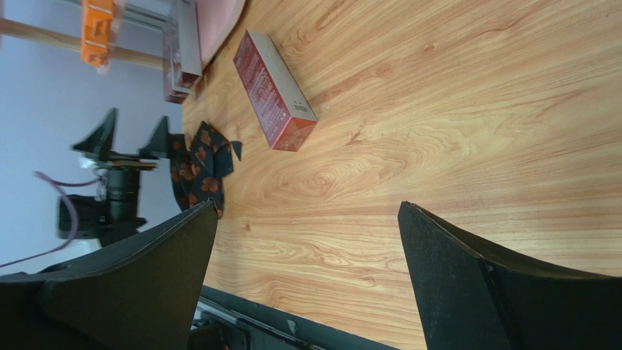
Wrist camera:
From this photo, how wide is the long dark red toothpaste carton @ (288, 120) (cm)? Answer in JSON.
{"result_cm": 6.6}
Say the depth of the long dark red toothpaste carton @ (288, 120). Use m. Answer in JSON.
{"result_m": 0.363}
